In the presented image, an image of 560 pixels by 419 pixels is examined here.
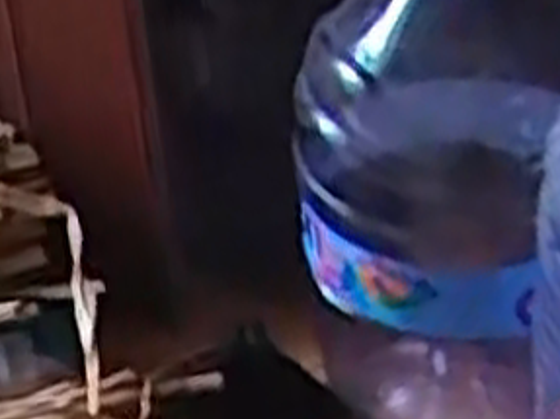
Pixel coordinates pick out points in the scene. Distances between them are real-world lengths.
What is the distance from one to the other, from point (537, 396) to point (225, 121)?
0.347m

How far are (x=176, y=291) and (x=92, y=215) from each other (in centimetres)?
15.4

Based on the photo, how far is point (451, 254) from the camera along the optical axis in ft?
3.499

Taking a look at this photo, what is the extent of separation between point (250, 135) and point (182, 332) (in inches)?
7.20

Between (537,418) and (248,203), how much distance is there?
0.354m

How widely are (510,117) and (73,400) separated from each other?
1.214ft

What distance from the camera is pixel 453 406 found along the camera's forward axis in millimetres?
1200

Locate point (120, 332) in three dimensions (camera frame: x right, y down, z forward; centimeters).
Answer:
(-13.1, 10.1, 125.2)

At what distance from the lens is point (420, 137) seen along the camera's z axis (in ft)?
3.929

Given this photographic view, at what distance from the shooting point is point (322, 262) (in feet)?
3.677

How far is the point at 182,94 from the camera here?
3.853 feet

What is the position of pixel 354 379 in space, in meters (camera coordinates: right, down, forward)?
(0.059, 0.136, 1.242)

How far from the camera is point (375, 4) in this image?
1.036m

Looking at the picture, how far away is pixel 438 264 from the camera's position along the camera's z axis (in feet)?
3.508

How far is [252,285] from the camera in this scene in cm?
142.6

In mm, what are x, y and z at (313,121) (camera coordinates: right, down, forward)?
(24, -64, 1113)

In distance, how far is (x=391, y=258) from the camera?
3.511 feet
